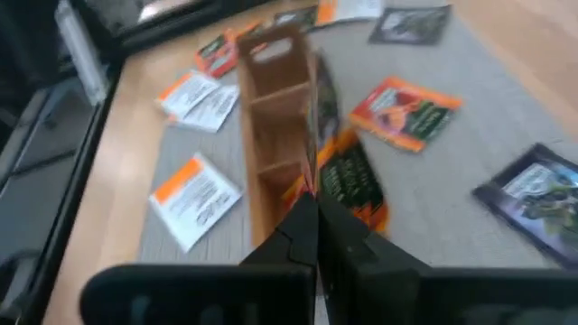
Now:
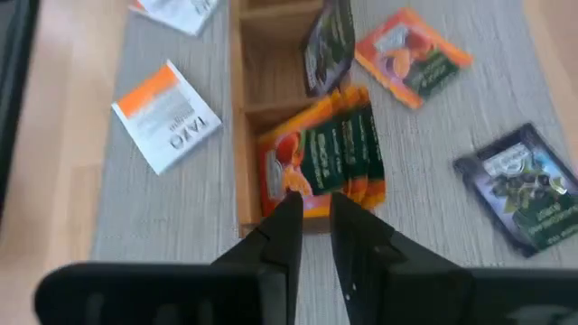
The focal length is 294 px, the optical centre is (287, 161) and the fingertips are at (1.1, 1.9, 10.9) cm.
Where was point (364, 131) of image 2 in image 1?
[361, 164]
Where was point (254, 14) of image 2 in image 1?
[262, 99]
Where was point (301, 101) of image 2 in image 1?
[307, 158]
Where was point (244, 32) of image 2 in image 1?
[254, 114]
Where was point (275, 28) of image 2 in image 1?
[282, 107]
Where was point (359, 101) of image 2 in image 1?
[351, 141]
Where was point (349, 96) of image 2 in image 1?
[342, 139]
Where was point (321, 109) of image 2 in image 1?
[322, 157]
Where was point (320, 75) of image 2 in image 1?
[320, 134]
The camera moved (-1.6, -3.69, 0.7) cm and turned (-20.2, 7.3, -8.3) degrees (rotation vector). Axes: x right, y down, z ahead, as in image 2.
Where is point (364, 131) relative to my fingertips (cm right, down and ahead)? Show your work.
Match in image 1: (361, 164)
Lens distortion: small
Corrected for the turn = (361, 164) rotated by (20.2, -7.3, 8.3) degrees = (331, 66)
Parallax in y = 66 - 131 = -65 px
Pixels from centre = 66 - 161 = -95 px
Depth = (focal length · move down - pixels from centre · move ahead) / parallax = (294 · (-3.69) - (-95) · 0.7) / (-65) = (-1084.86 - (-66.5)) / (-65) = -1018.36 / (-65) = 15.7 cm
Right of the camera = (x - centre x) · depth / focal length = (364 - 287) · 15.7 / 294 = 4.1 cm
Down from the camera = (y - centre y) · depth / focal length = (131 - 161) · 15.7 / 294 = -1.6 cm
Offset = (right, down, depth) - fingertips = (4.1, -1.6, 15.7) - (1.1, 1.9, 10.9) = (3.0, -3.5, 4.8) cm
Would the fingertips close on that exact spot? no
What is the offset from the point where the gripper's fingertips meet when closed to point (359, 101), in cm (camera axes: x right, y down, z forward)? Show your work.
Match in image 1: (351, 141)
Lens distortion: small
Corrected for the turn = (351, 141) rotated by (20.2, -7.3, 8.3) degrees = (326, 39)
Parallax in y = 39 - 101 = -62 px
Pixels from centre = 39 - 161 = -122 px
Depth = (focal length · move down - pixels from centre · move ahead) / parallax = (294 · (-3.69) - (-122) · 0.7) / (-62) = (-1084.86 - (-85.4)) / (-62) = -999.46 / (-62) = 16.1 cm
Right of the camera = (x - centre x) · depth / focal length = (359 - 287) · 16.1 / 294 = 3.9 cm
Down from the camera = (y - centre y) · depth / focal length = (101 - 161) · 16.1 / 294 = -3.3 cm
Offset = (right, down, depth) - fingertips = (3.9, -3.3, 16.1) - (1.1, 1.9, 10.9) = (2.8, -5.2, 5.2) cm
Would the fingertips close on that exact spot? no
